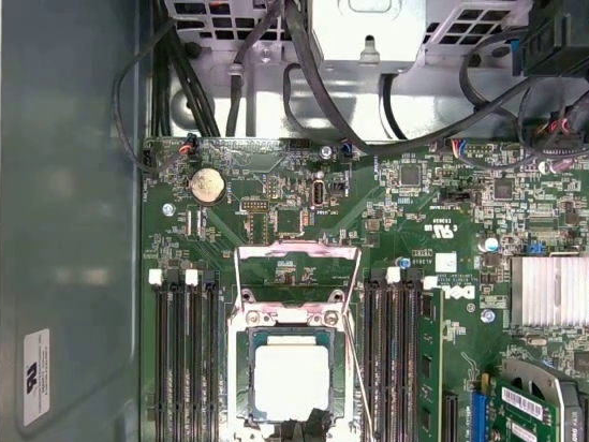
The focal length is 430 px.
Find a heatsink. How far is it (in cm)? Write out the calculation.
Position in the image: (551, 286)
Opposite edges: (552, 256), (552, 325)
Size in the image = 325 - 256 = 69 px
Actual size ≈ 4.2 cm
Depth = focal length * actual size / size in the image = 430 * 4.2 / 69 = 26.2 cm
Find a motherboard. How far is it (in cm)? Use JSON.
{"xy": [423, 297], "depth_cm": 25.0}
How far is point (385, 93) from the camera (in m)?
0.268
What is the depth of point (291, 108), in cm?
27.6
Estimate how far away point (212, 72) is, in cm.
27.8
